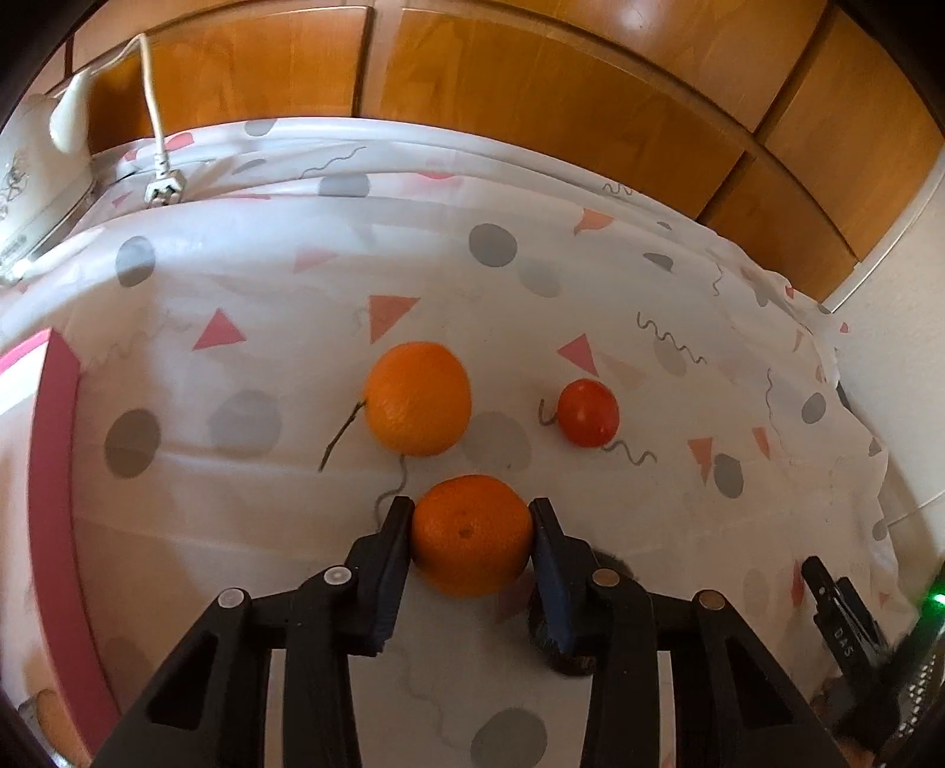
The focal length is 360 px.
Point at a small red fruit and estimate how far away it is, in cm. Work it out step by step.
Location: (589, 412)
Edge pixels: (587, 378), (587, 447)
Apparent size = 447 − 378 = 69 px
Physical size ≈ 3.0 cm
Depth = focal length × physical size / apparent size = 360 × 3.0 / 69 = 15.7 cm
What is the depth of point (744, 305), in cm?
24.9
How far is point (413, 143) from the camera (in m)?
0.234
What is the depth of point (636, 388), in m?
0.189
